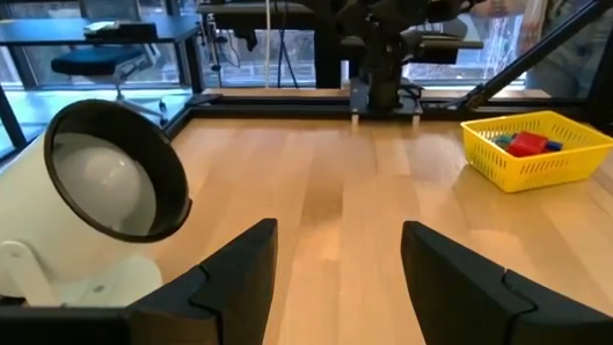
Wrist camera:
### Work out which of pixel (281, 118) and pixel (114, 173) is closer to the camera.
pixel (114, 173)

### Find which of pixel (116, 124) and pixel (30, 107) lies farther from the camera.
pixel (30, 107)

### At what distance from the camera does pixel (430, 132) appear (inches)? Number only.
24.9

### Tell me the distance from the viewpoint to pixel (104, 206). Measure in inches. Number only.
10.0

### What's the camera depth reading for pixel (48, 117) (inches)? Number only.
118.5

